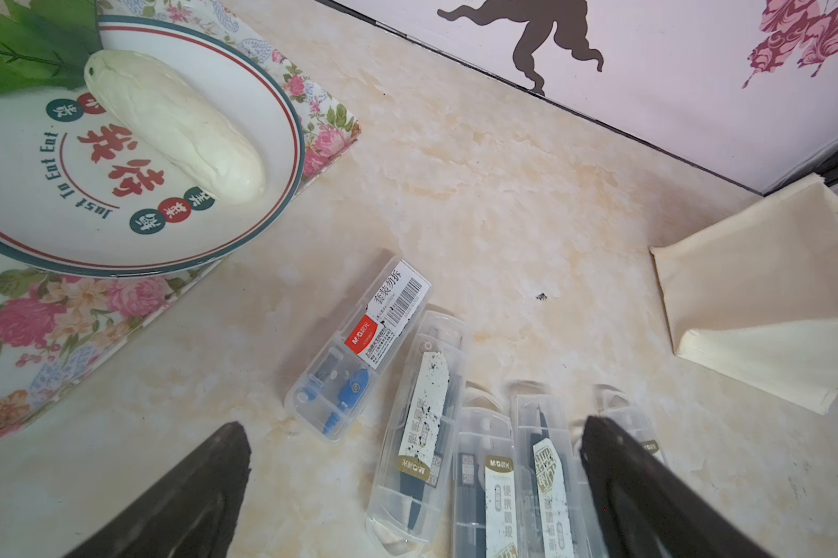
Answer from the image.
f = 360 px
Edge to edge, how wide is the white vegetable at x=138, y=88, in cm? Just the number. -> 4.2
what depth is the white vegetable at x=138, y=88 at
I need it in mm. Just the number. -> 211
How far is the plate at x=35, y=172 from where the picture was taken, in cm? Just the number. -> 21.0
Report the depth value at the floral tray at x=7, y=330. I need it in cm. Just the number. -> 18.2
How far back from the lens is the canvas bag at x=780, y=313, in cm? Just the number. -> 29.7
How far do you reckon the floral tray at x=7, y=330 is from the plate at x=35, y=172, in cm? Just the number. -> 8.8
